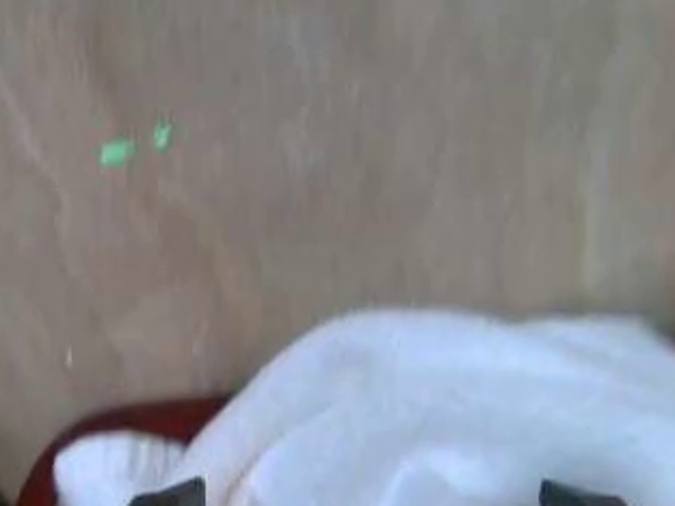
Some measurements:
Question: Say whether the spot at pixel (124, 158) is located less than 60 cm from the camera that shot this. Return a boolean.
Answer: True

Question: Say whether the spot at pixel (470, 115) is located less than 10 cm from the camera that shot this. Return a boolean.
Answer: False

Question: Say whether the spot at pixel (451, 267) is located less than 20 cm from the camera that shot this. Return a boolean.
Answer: False

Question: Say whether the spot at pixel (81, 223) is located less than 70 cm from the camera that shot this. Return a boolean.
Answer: True

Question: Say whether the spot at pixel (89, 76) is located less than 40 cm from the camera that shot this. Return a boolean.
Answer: True

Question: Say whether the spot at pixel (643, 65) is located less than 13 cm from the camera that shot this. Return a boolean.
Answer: False

